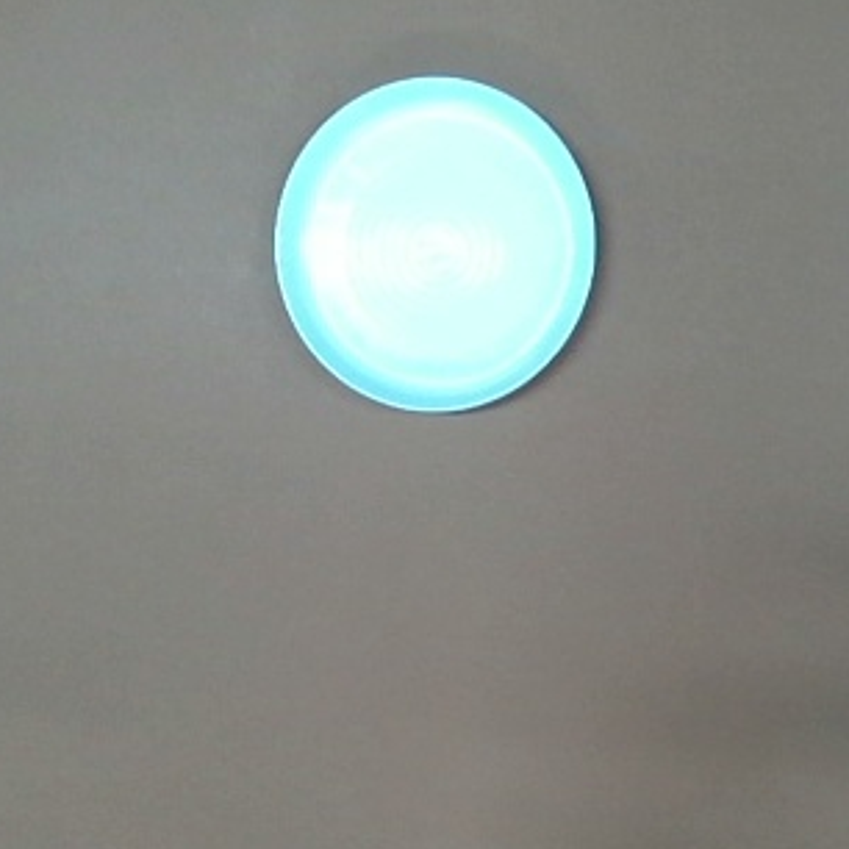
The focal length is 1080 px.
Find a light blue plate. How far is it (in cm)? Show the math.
Location: (434, 239)
Opposite edges: (320, 359), (551, 127)
Span in pixels = √((551 − 320)² + (359 − 127)²) = 327 px
True span ≈ 18.5 cm
Distance = focal length × true span ÷ span in pixels = 1080 × 18.5 ÷ 327 = 61.1 cm
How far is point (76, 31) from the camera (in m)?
0.622
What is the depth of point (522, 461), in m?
0.648
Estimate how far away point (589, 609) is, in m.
0.663
